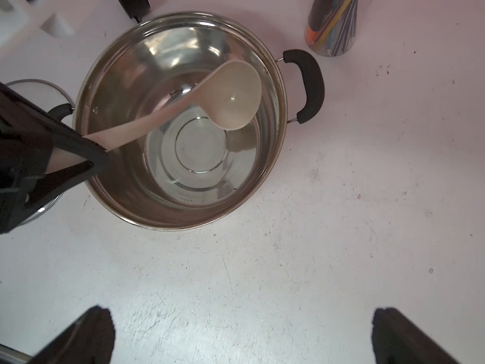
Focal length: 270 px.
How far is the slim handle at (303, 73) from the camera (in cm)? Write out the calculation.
Actual size ≈ 7.8 cm
Opposite edges: (298, 49), (313, 116)
Apparent size = √((313 − 298)² + (116 − 49)²) = 69 px
Distance from the camera = focal length × actual size ÷ apparent size = 270 × 7.8 ÷ 69 = 30.5 cm
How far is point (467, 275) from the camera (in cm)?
36.8
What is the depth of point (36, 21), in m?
0.12
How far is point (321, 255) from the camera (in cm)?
39.1
